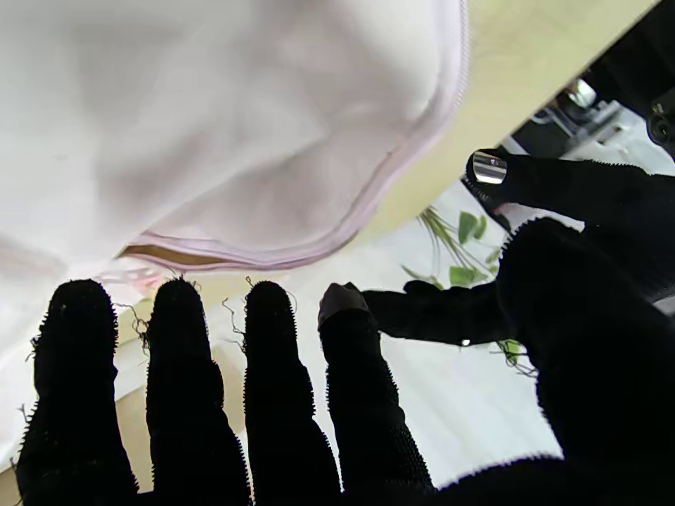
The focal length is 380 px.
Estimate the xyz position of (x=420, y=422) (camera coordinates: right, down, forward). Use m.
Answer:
(0.132, 0.274, 0.641)

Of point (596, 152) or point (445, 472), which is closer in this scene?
point (445, 472)

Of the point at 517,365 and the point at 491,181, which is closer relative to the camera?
the point at 491,181

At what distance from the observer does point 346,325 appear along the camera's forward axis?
0.122m

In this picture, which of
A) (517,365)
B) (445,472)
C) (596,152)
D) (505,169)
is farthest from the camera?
(596,152)

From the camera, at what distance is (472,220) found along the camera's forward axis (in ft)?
3.583

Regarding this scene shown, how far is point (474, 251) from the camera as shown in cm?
106.4

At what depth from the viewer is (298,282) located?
702 millimetres

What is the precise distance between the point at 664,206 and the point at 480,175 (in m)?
0.076

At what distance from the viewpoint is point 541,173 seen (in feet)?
0.631

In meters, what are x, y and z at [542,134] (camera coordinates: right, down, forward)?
(1.202, -0.704, 2.445)

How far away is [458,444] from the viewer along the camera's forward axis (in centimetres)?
65.5

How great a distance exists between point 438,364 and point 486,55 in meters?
0.531

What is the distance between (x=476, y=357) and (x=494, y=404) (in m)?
0.100

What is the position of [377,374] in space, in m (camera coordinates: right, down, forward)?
(0.011, 0.036, 0.115)

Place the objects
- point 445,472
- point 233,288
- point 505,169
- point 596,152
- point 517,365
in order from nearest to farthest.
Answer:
1. point 505,169
2. point 233,288
3. point 445,472
4. point 517,365
5. point 596,152

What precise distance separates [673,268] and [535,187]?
66mm

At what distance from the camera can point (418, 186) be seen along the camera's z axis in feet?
2.451

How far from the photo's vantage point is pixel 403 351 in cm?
72.7

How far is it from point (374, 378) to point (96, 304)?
79 mm

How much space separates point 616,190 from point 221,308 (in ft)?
1.542

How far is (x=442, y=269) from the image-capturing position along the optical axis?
1.011m

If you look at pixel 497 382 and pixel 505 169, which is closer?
pixel 505 169
